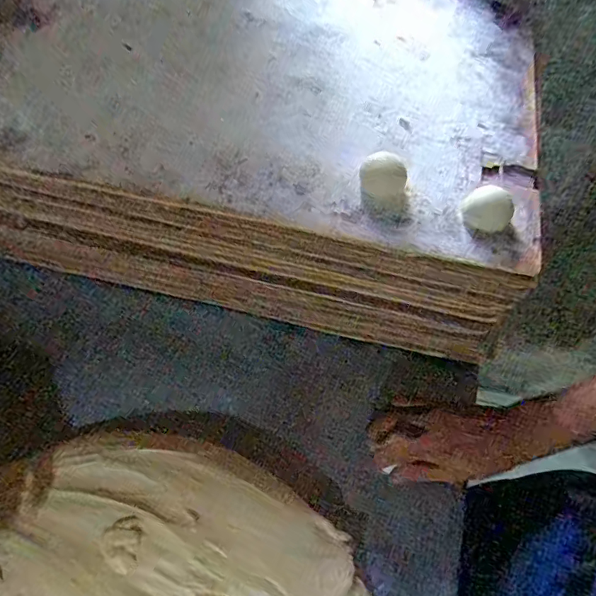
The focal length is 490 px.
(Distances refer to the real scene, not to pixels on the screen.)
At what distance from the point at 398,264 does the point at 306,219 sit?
0.095 metres

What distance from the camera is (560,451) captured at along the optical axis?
447 millimetres

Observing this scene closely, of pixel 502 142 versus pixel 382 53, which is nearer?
pixel 502 142

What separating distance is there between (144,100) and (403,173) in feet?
0.942

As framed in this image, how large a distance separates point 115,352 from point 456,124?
17.65 inches

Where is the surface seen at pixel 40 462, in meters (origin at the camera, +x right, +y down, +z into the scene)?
(-0.246, 0.158, 0.467)

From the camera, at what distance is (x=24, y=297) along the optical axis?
22.16 inches

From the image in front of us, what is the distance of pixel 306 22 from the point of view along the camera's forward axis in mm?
620

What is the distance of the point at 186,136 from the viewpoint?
49.8cm

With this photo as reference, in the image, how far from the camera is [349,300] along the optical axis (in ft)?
1.718

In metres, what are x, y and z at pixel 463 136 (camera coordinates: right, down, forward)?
(0.172, -0.167, 0.516)

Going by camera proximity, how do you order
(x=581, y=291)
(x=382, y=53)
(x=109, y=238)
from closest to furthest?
(x=581, y=291)
(x=109, y=238)
(x=382, y=53)

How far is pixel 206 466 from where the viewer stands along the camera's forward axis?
451 mm

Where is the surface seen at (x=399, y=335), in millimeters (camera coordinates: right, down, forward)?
(115, 42, 548)

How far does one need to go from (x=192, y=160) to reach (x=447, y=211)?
246mm

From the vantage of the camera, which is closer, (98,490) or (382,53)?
(98,490)

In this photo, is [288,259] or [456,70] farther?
[456,70]

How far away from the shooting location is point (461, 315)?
1.636ft

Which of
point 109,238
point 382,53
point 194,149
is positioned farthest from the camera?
point 382,53

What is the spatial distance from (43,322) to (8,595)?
10.76 inches

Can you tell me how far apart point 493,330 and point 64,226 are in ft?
1.543

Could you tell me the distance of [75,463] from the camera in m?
0.462

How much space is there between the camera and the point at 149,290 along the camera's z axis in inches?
22.91
